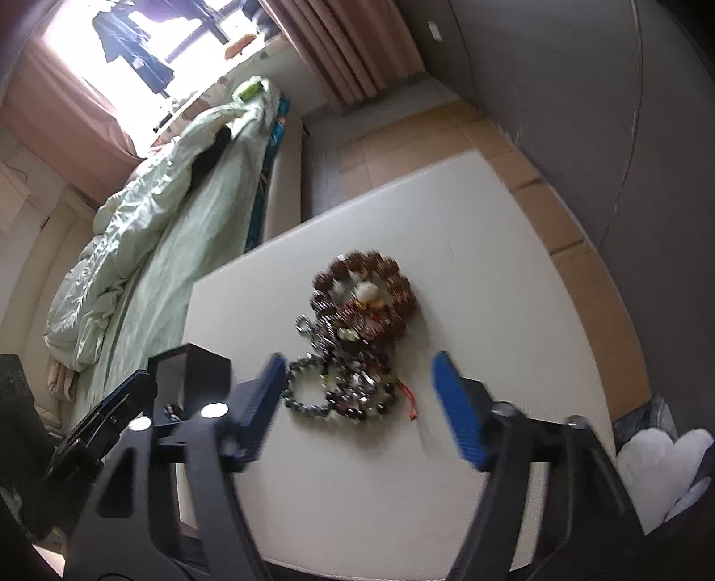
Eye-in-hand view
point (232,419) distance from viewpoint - 7 centimetres
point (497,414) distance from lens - 7 centimetres
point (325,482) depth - 17 centimetres
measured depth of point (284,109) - 113 centimetres
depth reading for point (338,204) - 103 centimetres
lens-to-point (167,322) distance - 38 centimetres
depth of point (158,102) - 165 centimetres
